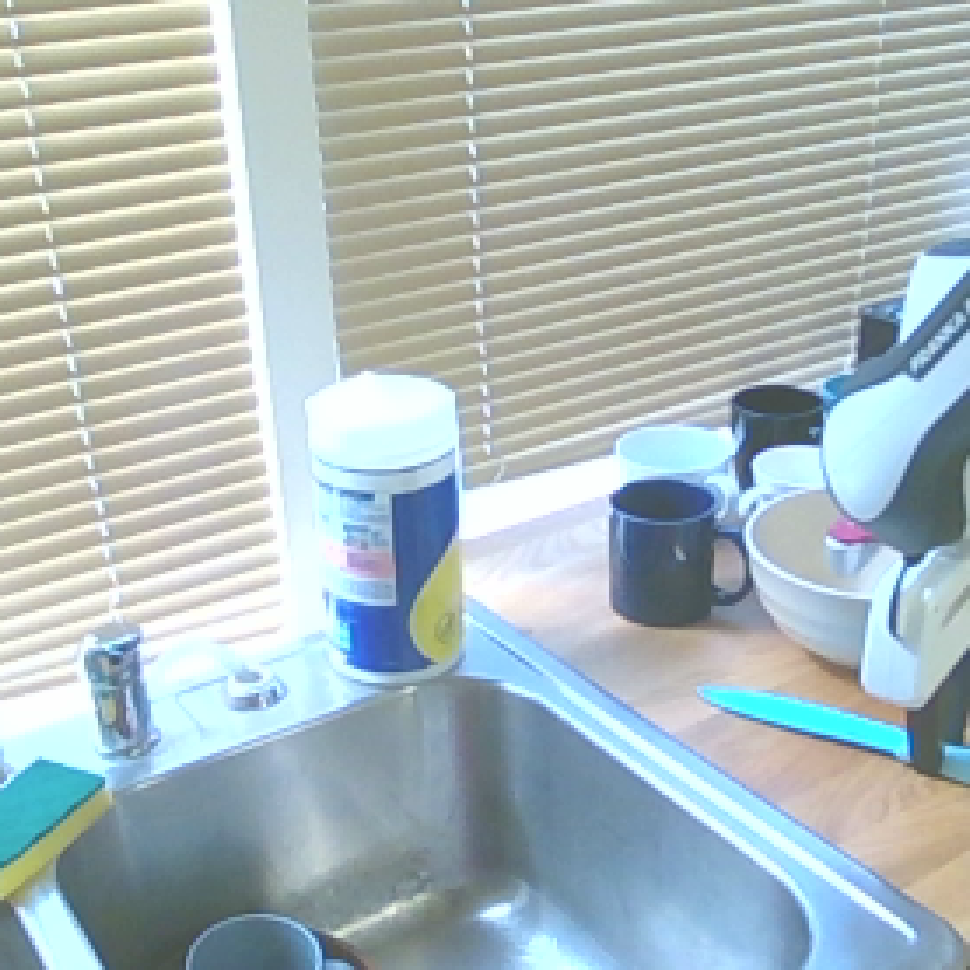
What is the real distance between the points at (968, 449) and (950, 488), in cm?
2.6
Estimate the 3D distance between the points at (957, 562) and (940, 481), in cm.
17.3
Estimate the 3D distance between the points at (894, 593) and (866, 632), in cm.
3.6
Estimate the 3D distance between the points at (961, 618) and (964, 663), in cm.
8.4
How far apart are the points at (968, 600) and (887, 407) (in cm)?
22.5
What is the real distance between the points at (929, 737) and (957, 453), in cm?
29.8
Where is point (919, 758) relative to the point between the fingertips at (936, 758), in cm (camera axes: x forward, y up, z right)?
-2.8, 0.6, -2.1
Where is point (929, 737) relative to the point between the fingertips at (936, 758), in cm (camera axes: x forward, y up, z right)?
-4.4, 2.2, -2.0
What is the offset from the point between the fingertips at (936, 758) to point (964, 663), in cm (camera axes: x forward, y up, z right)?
-1.6, 6.4, 1.2
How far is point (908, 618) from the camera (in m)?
0.779
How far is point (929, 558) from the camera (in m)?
0.803
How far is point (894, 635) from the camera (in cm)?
78.5
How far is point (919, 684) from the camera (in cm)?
79.0
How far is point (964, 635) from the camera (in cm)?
84.1
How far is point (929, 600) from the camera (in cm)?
77.6
